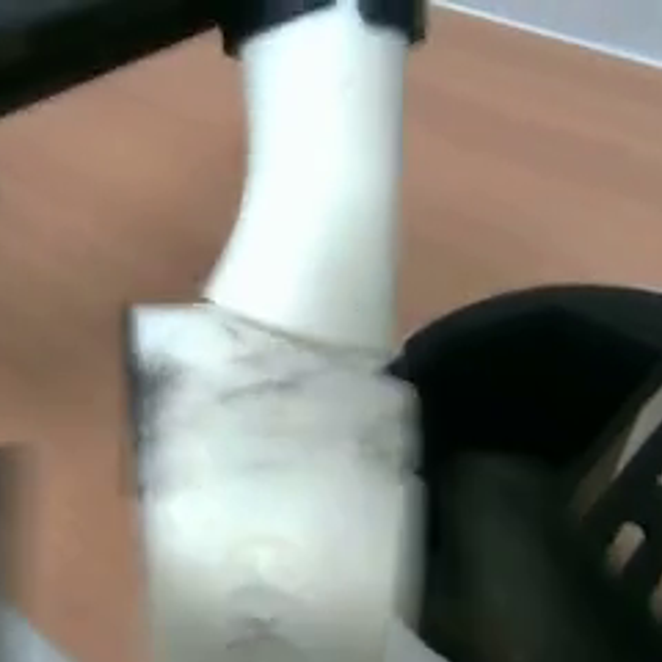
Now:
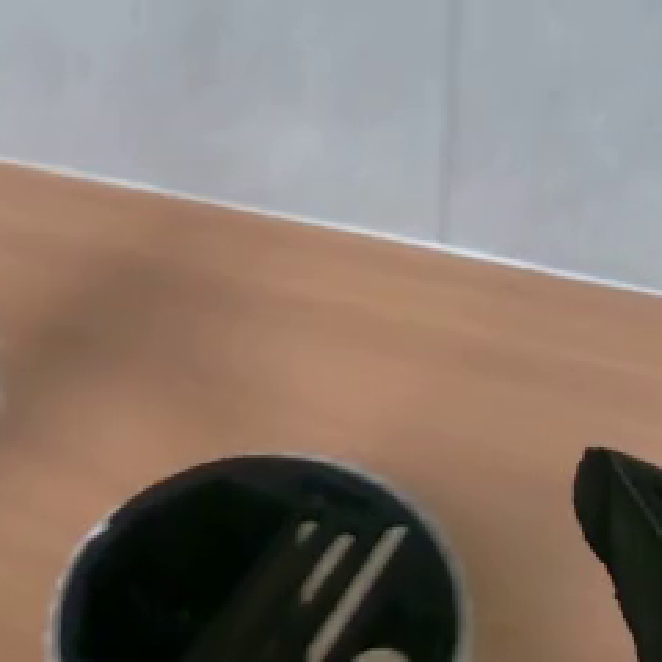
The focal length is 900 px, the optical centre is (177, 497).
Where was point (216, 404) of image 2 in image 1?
[436, 240]
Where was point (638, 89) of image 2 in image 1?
out of view
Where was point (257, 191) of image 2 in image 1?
out of view
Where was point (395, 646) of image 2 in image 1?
out of view
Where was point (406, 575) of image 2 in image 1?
out of view
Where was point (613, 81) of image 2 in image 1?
out of view
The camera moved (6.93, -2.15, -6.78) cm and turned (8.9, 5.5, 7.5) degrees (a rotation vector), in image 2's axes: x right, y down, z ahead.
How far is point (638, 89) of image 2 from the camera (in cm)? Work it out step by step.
Same point in image 1: out of view, so can't triangulate
Estimated depth: about 58.4 cm
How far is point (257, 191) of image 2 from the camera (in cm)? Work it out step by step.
Same point in image 1: out of view, so can't triangulate
Estimated depth: about 83.3 cm
